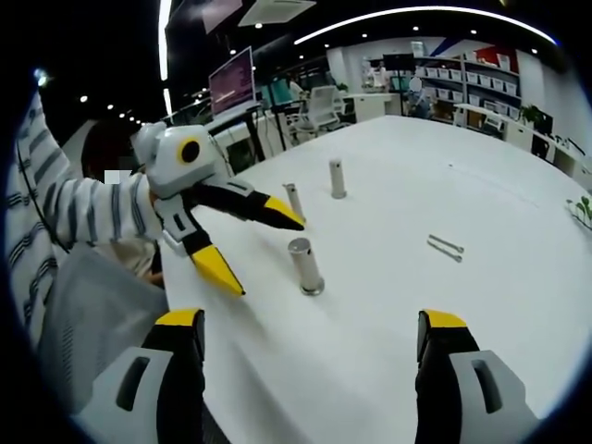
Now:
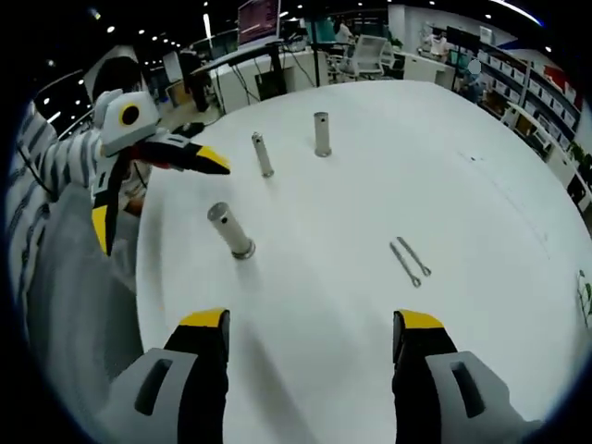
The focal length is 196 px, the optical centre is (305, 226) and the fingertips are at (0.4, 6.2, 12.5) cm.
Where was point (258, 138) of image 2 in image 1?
[293, 187]
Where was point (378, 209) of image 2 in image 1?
[405, 222]
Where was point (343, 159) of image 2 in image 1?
[358, 196]
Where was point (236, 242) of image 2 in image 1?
[313, 277]
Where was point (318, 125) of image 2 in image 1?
[334, 171]
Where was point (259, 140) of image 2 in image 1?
[293, 189]
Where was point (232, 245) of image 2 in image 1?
[307, 282]
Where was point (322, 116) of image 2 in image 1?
[337, 162]
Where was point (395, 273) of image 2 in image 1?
[439, 259]
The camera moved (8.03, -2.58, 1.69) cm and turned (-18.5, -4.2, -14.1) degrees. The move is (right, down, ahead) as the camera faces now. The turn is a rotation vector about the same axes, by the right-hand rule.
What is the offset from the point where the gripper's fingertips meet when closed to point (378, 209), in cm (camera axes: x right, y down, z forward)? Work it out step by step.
Match in image 1: (405, 222)
Lens distortion: too large to triangulate
Depth ≈ 21.2 cm
Right of the camera ≈ 8.3 cm
Down from the camera ≈ -1.9 cm
From the fingertips = (right, down, depth) − fingertips = (8.3, -1.9, 21.2) − (0.4, 6.2, 12.5) = (7.9, -8.1, 8.7) cm
Would closing now pinch that exact spot? no
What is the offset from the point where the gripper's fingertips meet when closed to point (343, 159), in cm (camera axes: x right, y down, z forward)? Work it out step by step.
Match in image 1: (358, 196)
Lens distortion: small
Without the rotation = (358, 196) rotated by (18.5, 4.2, 14.1) degrees = (395, 143)
Disparity in x = 395 − 343 = 52 px
Pixels from centre = 395 − 305 = 90 px
Depth = (focal length × move right − pixels from centre × move ahead) / disparity = (196 × 8.03 − 90 × 1.69) / 52 = (1573.88 − 152.1) / 52 = 1421.78 / 52 = 27.3 cm
Right of the camera ≈ 5.6 cm
Down from the camera ≈ -9.8 cm
From the fingertips = (right, down, depth) − fingertips = (5.6, -9.8, 27.3) − (0.4, 6.2, 12.5) = (5.2, -16.0, 14.8) cm
Would closing now pinch that exact spot? no
